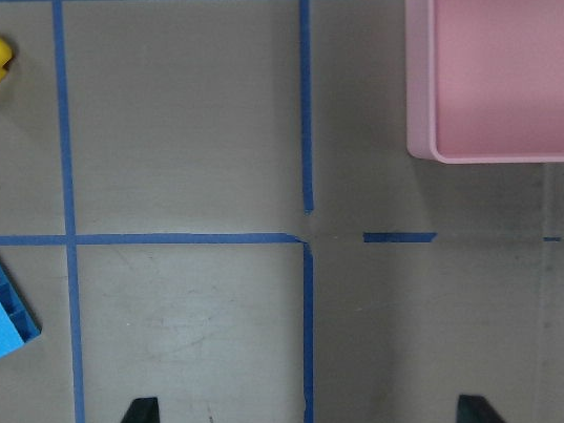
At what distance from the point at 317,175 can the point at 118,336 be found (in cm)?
26.3

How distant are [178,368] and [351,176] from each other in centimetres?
26.6

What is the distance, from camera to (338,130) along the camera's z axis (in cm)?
48.5

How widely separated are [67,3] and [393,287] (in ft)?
1.398

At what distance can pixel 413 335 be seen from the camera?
500 millimetres

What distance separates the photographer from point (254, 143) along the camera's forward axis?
48.5 cm

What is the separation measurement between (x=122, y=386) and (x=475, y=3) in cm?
52.0

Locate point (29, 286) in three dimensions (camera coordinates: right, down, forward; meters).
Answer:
(-0.259, 0.077, 0.493)

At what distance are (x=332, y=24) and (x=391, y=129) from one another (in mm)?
116

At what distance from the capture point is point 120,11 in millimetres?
476

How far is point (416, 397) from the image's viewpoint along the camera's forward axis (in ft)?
1.656

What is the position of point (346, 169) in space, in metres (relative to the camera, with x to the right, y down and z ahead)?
(0.064, -0.042, 0.488)

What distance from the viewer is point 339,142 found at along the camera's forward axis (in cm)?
48.6

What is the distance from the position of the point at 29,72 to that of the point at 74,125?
0.066 m

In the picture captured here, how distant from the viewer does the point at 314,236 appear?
49.2 cm

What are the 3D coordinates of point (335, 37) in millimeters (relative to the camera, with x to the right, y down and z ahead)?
(52, -169, 480)

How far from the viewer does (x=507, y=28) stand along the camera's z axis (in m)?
0.477

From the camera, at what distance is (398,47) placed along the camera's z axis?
481mm
